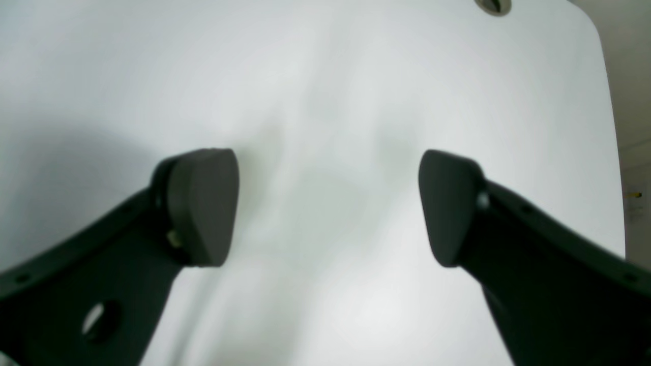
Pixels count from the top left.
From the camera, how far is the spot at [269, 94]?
I'd say 30 cm.

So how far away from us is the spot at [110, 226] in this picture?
It's 6 cm away.

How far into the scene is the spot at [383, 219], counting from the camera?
The camera is 30 cm from the spot at [383, 219].

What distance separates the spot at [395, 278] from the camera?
It's 29 cm away.

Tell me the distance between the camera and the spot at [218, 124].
28 cm from the camera.

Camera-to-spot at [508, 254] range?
About 6 cm.

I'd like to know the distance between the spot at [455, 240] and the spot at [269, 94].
The distance is about 27 cm.

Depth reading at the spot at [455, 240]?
About 8 cm.

